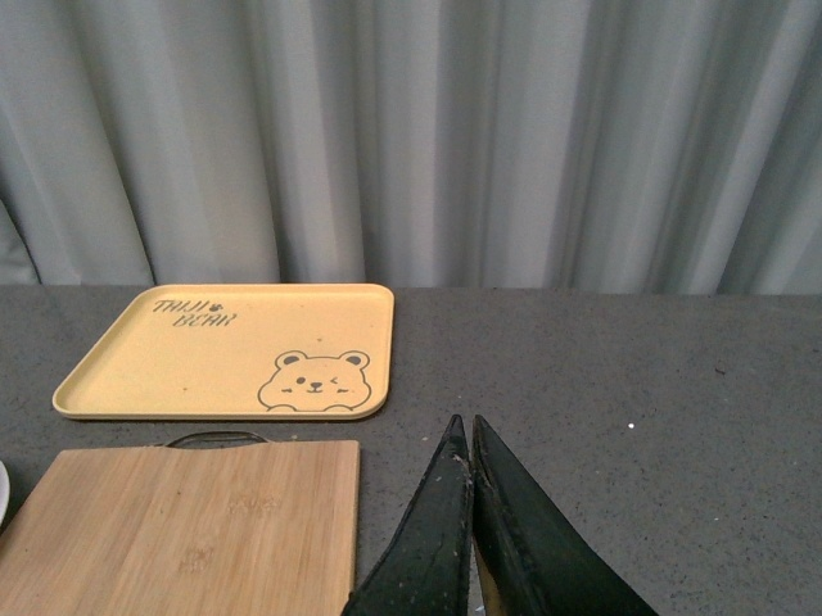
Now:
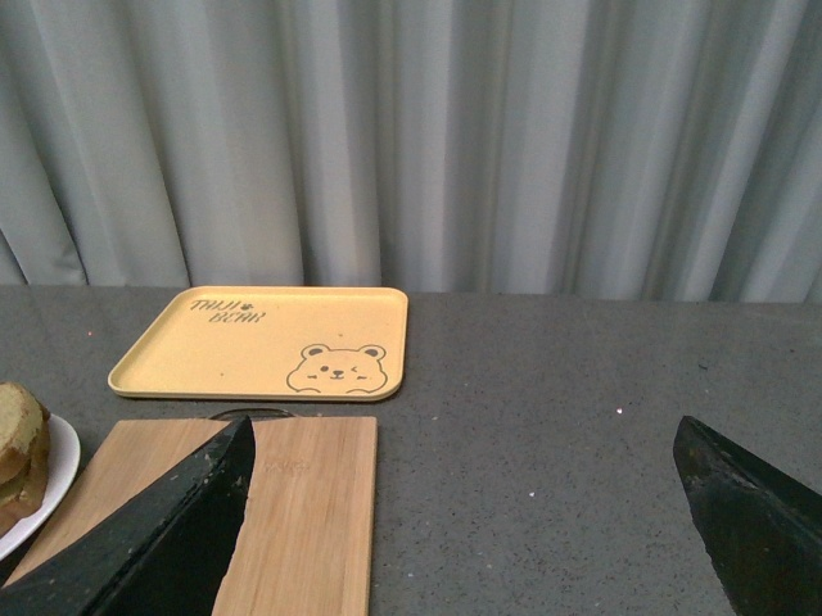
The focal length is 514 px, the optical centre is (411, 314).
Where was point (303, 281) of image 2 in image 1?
[279, 277]
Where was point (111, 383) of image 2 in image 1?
[55, 403]
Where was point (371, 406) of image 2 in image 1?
[353, 424]
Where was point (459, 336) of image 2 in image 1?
[450, 339]
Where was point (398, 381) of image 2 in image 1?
[384, 395]
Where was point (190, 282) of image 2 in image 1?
[154, 280]
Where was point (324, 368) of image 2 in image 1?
[300, 380]
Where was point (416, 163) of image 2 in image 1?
[401, 146]
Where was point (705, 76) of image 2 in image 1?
[725, 44]
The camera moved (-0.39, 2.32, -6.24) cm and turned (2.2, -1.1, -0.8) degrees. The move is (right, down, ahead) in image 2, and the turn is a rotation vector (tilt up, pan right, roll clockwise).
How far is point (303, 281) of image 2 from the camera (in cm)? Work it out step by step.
Same point in image 1: (279, 277)
Lens distortion: small
Without the rotation = (279, 277) rotated by (-2.2, 1.1, 0.8) degrees = (290, 295)
Disparity in y = 295 - 281 = 14 px
Pixels from centre = 295 - 314 = -19 px
Depth = (focal length * move down - pixels from centre * move ahead) / disparity = (514 * 2.32 - (-19) * (-6.24)) / 14 = (1192.48 - 118.56) / 14 = 1073.92 / 14 = 76.7 cm
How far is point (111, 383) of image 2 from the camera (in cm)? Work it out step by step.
Same point in image 1: (55, 403)
Lens distortion: small
Without the rotation = (55, 403) rotated by (-2.2, 1.1, 0.8) degrees = (66, 417)
Disparity in x = 66 - 111 = -45 px
Pixels from centre = 66 - 411 = -345 px
Depth = (focal length * move right - pixels from centre * move ahead) / disparity = (514 * (-0.39) - (-345) * (-6.24)) / (-45) = (-200.46 - 2152.8) / (-45) = -2353.26 / (-45) = 52.3 cm
